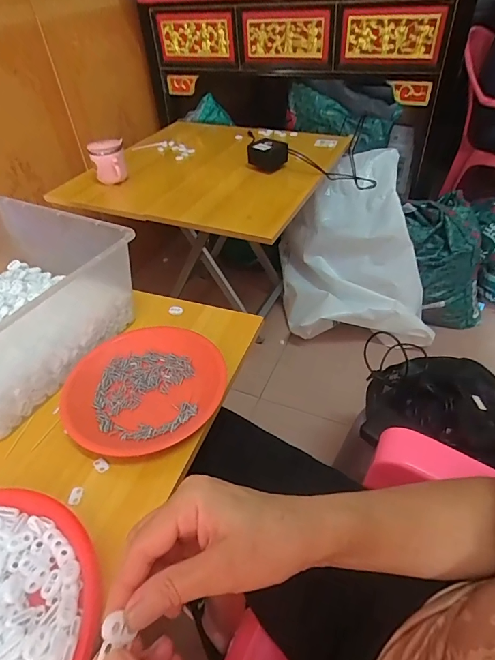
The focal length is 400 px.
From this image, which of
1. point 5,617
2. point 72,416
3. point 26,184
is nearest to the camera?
point 5,617

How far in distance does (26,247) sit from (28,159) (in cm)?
46.9

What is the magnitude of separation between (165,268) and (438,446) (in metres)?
0.91

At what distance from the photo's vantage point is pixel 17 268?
65.9 centimetres

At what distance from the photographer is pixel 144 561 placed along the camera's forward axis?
9.48 inches

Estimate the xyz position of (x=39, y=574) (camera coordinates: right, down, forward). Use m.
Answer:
(-0.181, 0.213, 0.356)

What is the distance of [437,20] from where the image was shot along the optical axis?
2.826ft

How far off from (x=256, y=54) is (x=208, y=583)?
4.080ft

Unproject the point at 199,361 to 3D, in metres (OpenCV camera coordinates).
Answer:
(-0.064, 0.041, 0.538)

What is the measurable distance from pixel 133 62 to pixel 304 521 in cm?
134.8

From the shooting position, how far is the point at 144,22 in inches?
43.94

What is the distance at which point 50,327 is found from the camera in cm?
55.2

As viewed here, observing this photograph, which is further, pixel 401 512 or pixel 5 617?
pixel 5 617

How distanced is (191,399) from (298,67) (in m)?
1.01

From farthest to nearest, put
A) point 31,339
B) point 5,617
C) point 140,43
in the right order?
point 140,43 → point 31,339 → point 5,617

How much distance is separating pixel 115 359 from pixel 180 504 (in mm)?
331

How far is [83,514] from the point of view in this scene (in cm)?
42.2

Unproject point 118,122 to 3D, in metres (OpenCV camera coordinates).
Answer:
(-0.399, -0.642, 1.246)

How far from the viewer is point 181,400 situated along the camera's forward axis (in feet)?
1.65

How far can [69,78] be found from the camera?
1032 millimetres

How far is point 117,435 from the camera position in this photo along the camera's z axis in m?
0.46

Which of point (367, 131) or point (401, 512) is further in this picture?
point (367, 131)

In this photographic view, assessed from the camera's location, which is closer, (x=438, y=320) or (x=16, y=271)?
(x=16, y=271)
